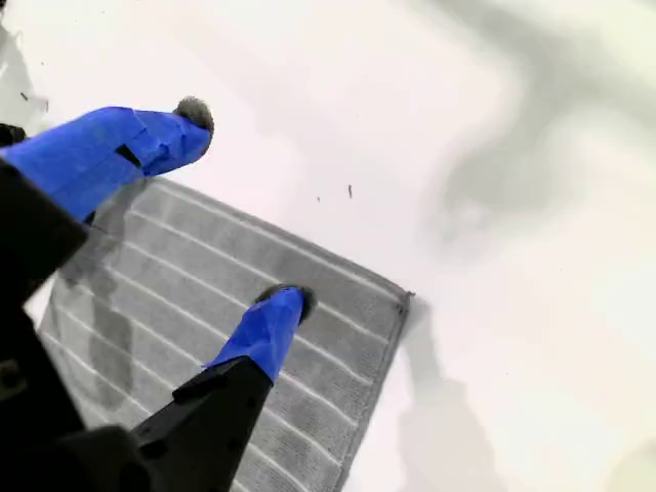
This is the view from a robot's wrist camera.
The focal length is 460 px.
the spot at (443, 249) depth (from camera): 25.1 cm
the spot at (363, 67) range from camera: 28.6 cm
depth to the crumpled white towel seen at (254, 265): not visible
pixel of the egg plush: no egg plush in view
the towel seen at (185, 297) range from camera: 32.2 cm
